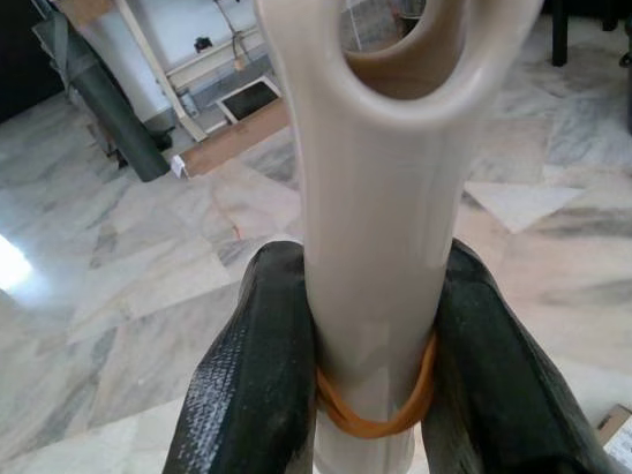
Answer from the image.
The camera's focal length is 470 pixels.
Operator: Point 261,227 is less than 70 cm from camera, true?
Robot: no
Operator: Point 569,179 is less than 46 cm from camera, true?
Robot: no
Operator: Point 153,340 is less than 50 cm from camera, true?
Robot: no
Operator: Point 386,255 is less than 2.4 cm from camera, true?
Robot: no
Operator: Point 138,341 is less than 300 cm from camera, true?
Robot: yes
